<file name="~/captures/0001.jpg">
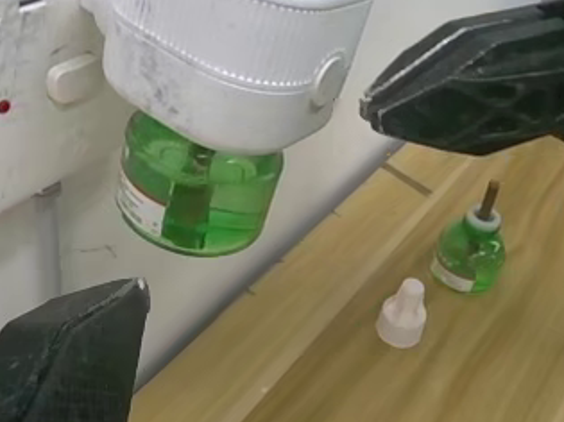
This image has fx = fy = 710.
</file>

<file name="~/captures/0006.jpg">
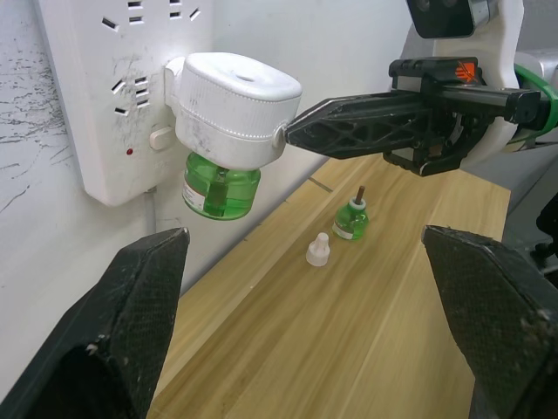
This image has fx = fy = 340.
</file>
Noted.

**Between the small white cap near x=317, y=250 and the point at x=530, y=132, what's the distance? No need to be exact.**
Roughly 10 in.

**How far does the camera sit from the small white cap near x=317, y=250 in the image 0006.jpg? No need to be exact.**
It's about 16 in away.

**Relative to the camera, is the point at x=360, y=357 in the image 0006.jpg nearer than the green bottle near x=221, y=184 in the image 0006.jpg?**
no

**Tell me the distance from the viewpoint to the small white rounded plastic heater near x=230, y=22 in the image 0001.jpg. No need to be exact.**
Close to 6 in.

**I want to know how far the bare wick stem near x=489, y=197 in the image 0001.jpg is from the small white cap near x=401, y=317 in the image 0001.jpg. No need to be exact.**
Straight line: 4 in.

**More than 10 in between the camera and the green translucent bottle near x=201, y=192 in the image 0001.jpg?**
no

